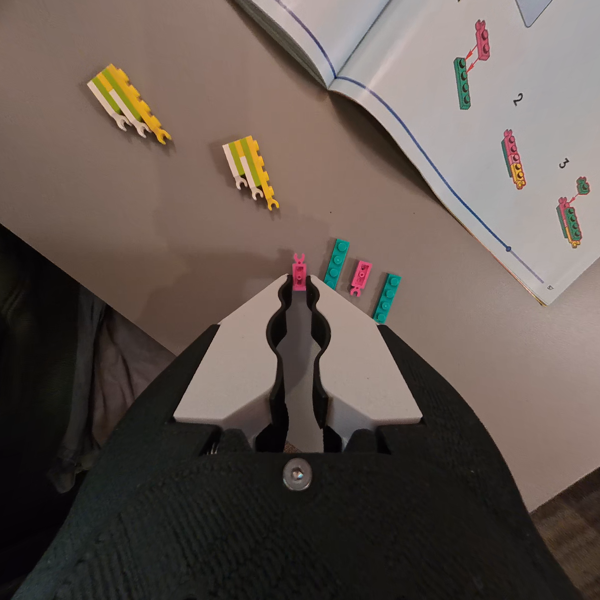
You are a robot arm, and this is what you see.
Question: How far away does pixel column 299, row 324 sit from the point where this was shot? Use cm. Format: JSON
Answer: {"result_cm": 16.7}

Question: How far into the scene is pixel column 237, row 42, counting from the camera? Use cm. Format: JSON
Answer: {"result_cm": 12.7}

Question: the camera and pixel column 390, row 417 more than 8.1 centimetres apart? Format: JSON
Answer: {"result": false}

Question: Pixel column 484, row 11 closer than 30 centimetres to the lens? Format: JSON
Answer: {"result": true}

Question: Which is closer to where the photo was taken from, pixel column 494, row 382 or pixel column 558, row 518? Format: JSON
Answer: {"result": "pixel column 494, row 382"}

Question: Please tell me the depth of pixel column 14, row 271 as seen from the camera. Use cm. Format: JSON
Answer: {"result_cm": 19.4}

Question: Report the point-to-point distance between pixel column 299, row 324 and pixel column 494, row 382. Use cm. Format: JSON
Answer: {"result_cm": 14.8}

